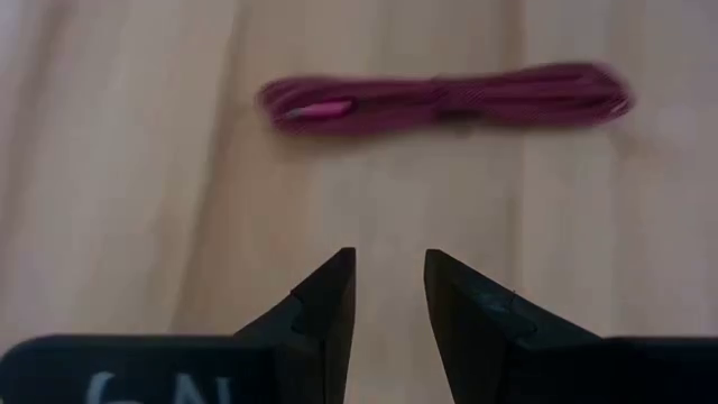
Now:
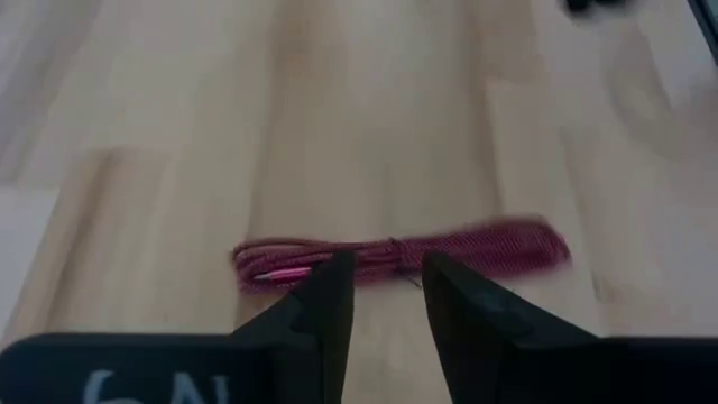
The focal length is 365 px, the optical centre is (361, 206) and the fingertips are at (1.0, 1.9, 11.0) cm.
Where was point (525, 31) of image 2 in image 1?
out of view
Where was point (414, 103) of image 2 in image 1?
out of view
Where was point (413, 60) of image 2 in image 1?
out of view
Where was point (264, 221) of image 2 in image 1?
[250, 44]
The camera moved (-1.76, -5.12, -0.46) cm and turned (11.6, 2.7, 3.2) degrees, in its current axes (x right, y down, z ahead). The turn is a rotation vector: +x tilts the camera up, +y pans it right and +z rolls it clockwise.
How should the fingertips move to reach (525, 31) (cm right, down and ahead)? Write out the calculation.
Match in image 1: out of view, so can't triangulate
Estimated depth: about 27.2 cm
Right of the camera: about 12.4 cm
Down from the camera: about -13.1 cm
Offset = (right, down, depth) - fingertips = (12.4, -13.1, 27.2) - (1.0, 1.9, 11.0) = (11.4, -15.0, 16.2) cm
If I closed now, would that point be between the fingertips? no
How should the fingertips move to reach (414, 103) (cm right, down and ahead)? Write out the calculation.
Match in image 1: out of view, so can't triangulate
Estimated depth: about 23.0 cm
Right of the camera = (x - centre x) * depth / focal length = (414 - 361) * 23.0 / 365 = 3.3 cm
Down from the camera = (y - centre y) * depth / focal length = (103 - 206) * 23.0 / 365 = -6.5 cm
Offset = (right, down, depth) - fingertips = (3.3, -6.5, 23.0) - (1.0, 1.9, 11.0) = (2.3, -8.4, 12.0) cm
If I closed now, would that point be between the fingertips? no
